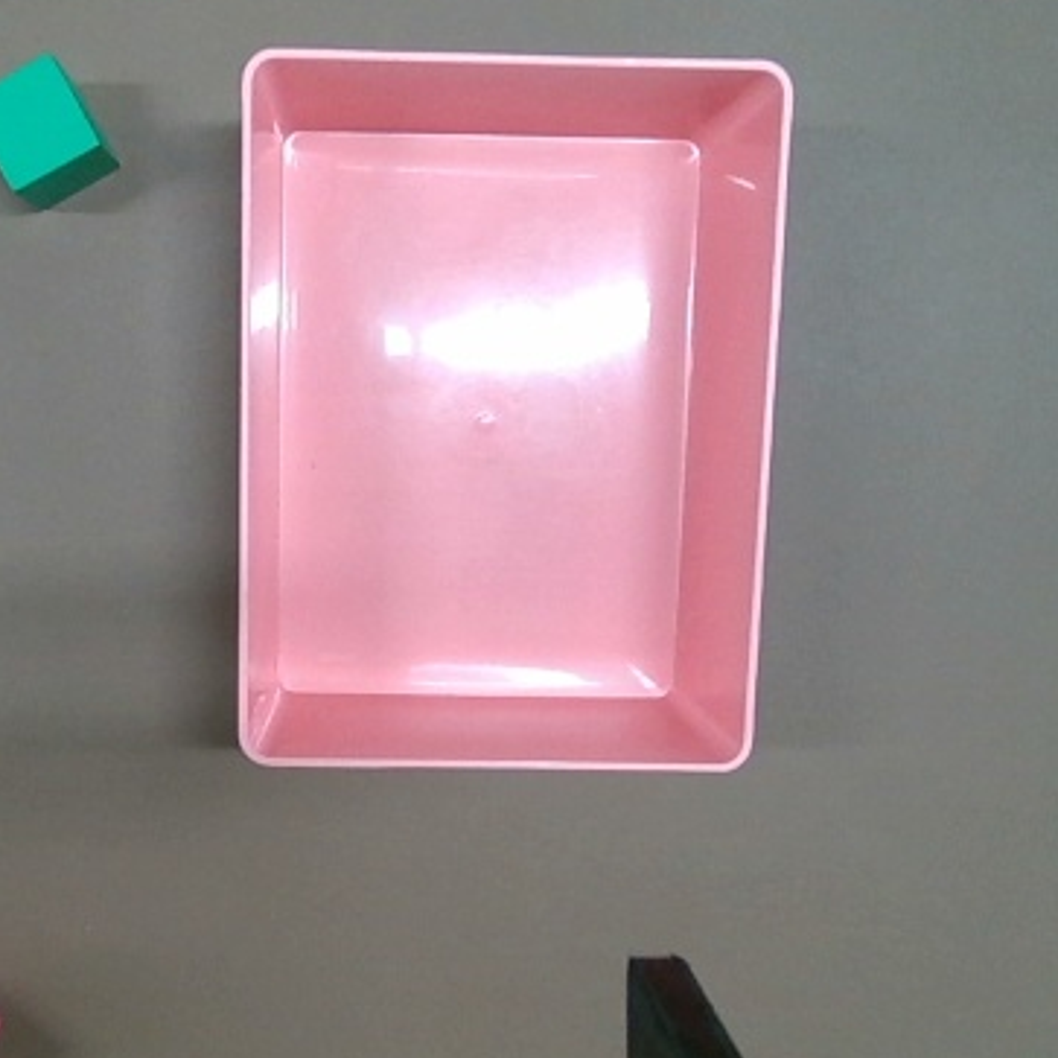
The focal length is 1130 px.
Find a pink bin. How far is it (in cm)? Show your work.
Pixel: (762, 444)
Endpoints: (498, 768), (518, 60)
Size in pixels = sqrt((518 - 498)^2 + (768 - 60)^2) = 708 px
Physical size ≈ 32.4 cm
Distance from the camera = focal length * physical size / size in pixels = 1130 * 32.4 / 708 = 51.7 cm
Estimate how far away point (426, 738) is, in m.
0.563
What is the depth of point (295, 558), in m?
0.618
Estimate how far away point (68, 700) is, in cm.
62.6
